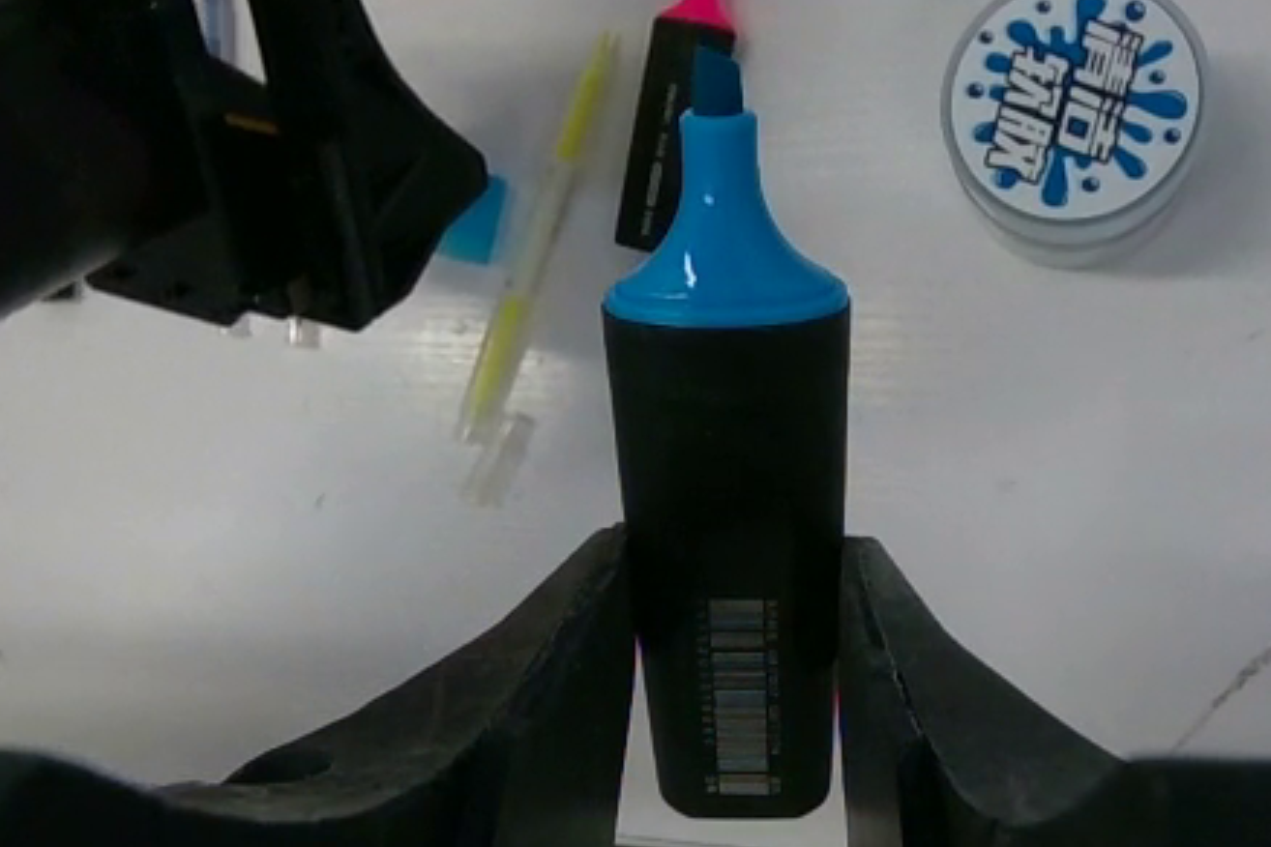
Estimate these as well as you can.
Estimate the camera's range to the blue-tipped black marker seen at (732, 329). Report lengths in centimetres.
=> 12.0 centimetres
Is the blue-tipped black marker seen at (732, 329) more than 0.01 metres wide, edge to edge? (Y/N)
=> Y
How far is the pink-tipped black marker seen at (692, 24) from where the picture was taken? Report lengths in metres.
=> 0.355 metres
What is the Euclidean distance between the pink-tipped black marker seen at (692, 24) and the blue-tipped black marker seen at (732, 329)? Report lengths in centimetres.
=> 26.2 centimetres
